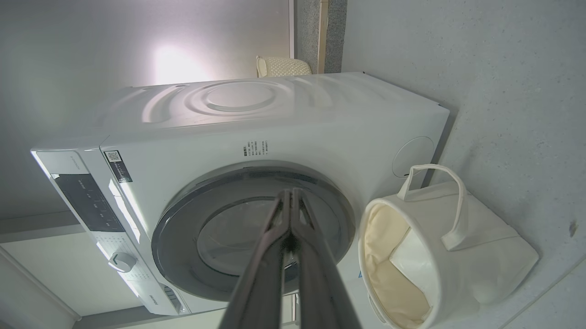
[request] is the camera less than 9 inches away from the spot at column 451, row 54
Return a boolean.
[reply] False
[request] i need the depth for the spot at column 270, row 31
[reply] 46.4 inches
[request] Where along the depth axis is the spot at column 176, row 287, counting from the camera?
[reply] 23.2 inches
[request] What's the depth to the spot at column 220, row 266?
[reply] 24.5 inches
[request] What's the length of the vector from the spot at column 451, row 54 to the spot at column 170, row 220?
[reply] 27.8 inches
